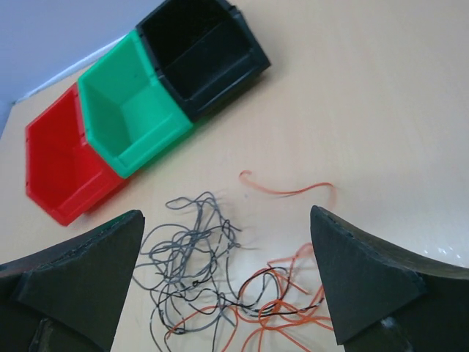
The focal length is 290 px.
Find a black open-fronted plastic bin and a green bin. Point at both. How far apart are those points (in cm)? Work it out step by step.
Black open-fronted plastic bin: pixel (204, 50), depth ≈ 44.6 cm
Green bin: pixel (133, 117), depth ≈ 46.8 cm
Difference in the image plane ≈ 15.3 cm
Depth difference = 46.8 − 44.6 = 2.2 cm
Distance = √(difference in the image plane² + depth difference²) = √(15.3² + 2.2²) = 15.5 cm
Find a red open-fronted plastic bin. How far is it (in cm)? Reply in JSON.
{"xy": [69, 177], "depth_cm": 46.4}
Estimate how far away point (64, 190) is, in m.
0.439
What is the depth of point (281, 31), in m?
0.390
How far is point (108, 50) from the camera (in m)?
0.606
